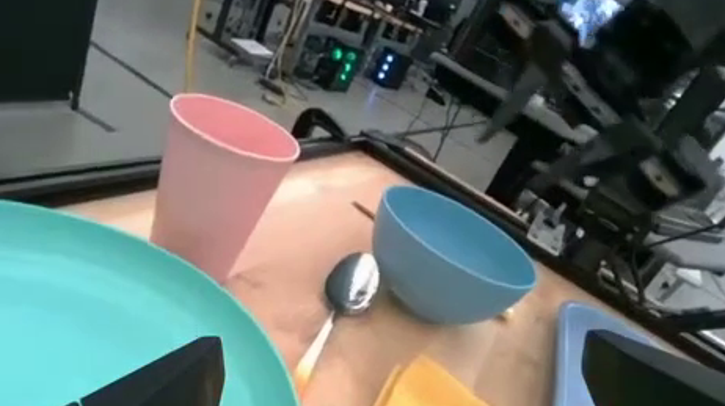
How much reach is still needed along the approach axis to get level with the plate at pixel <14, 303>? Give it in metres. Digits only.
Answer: 0.139
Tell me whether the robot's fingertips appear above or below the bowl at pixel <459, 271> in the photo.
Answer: Below
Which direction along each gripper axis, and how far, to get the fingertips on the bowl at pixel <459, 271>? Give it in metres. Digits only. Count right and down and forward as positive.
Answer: 0.067, 0.080, 0.253
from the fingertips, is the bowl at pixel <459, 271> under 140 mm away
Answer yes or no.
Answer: No
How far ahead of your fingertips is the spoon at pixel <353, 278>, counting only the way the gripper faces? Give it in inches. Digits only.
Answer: 10.9
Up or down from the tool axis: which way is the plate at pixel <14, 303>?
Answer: down
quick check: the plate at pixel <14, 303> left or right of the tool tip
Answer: left
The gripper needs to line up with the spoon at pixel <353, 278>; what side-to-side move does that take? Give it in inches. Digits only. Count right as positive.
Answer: -0.4
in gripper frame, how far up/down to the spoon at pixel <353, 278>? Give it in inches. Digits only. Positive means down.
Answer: 3.8
